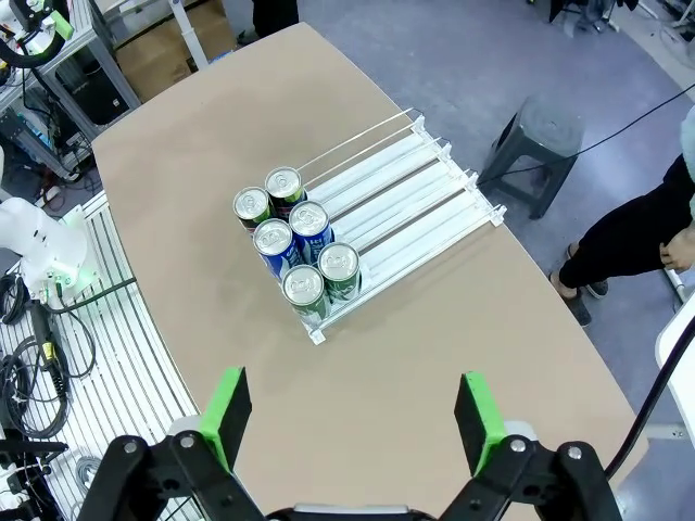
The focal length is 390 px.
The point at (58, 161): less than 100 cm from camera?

No

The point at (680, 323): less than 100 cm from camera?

Yes

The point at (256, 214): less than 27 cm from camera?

No

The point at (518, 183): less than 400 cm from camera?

Yes

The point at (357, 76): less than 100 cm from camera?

Yes

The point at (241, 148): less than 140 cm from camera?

Yes

